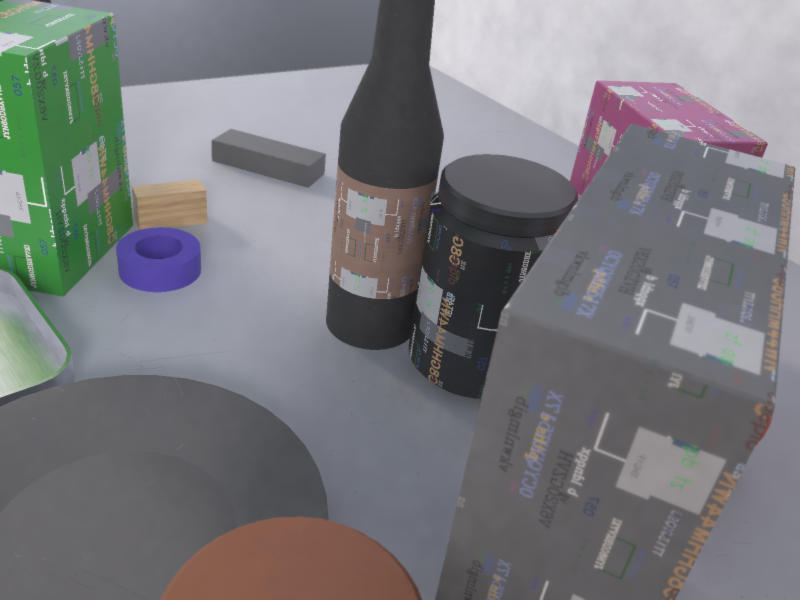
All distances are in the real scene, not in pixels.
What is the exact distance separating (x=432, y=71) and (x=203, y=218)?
0.496 m

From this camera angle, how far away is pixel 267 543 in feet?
0.694

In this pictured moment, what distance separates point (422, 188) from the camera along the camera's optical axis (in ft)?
1.436

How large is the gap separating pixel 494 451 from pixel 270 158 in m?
0.522

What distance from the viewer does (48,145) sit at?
45.1 cm

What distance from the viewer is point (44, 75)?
434mm

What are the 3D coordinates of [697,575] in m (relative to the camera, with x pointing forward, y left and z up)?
(0.375, -0.146, -0.135)

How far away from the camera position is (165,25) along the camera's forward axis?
313.7cm

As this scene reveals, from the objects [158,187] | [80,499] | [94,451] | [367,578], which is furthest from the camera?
[158,187]

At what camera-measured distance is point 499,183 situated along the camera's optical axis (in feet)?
1.379

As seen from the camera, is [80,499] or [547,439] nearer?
[547,439]

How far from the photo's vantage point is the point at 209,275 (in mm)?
543

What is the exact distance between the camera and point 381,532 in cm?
37.5

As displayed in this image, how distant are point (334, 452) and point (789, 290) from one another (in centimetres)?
41.8

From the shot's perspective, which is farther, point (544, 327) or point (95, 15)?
point (95, 15)

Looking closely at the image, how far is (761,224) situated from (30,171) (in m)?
0.400

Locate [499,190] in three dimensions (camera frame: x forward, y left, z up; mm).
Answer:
(413, -54, 59)
